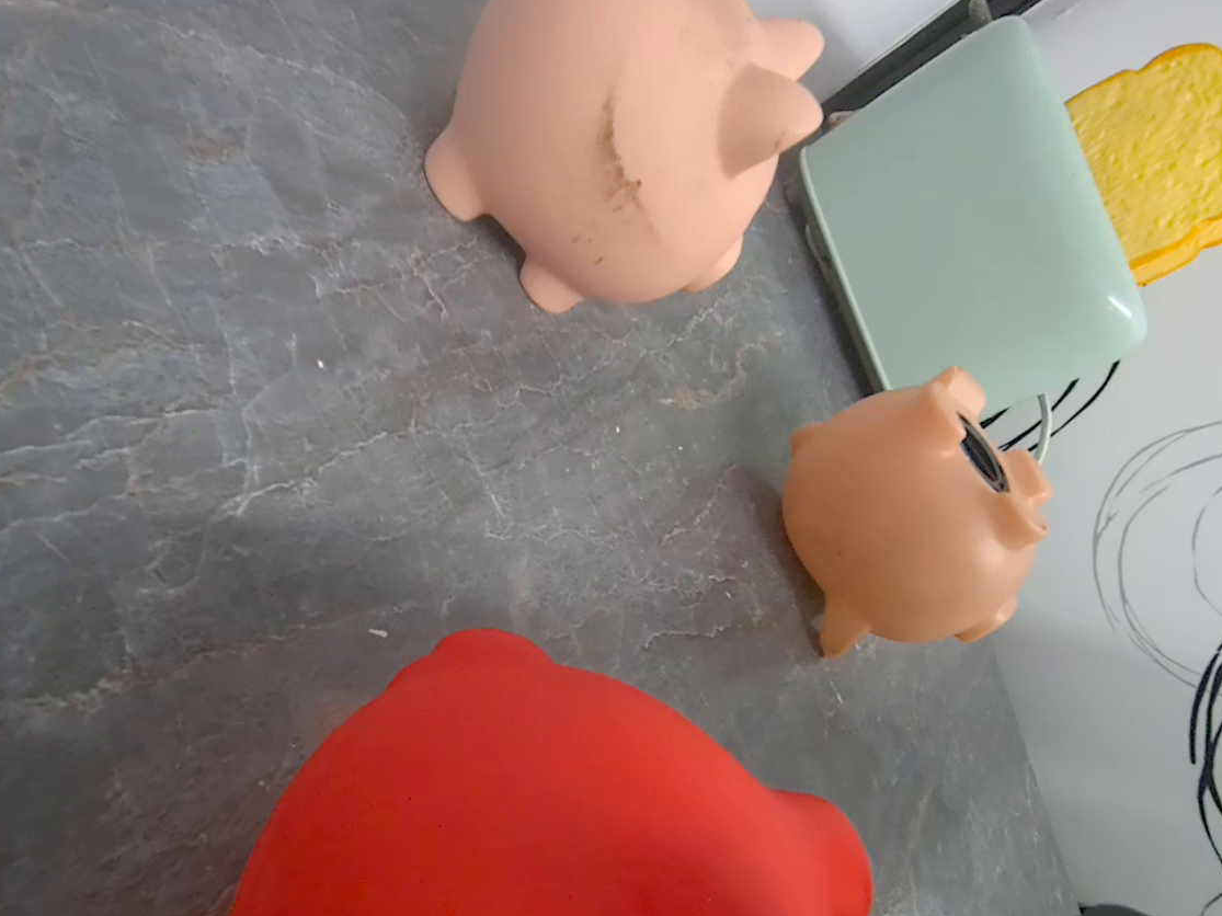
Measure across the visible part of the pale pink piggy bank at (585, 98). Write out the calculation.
Real size ≈ 10.5 cm
Edges: (475, 31), (760, 204)
Apparent size = √((760 - 475)² + (204 - 31)²) = 333 px
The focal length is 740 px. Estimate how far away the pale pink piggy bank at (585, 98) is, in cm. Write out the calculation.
Distance from the camera = focal length × real size / apparent size = 740 × 10.5 / 333 = 23.3 cm
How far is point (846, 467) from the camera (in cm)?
34.5
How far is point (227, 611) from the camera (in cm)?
16.6
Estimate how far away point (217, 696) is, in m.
0.159
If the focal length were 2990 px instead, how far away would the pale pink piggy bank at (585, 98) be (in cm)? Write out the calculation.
Distance from the camera = focal length × real size / apparent size = 2990 × 10.5 / 333 = 94.3 cm
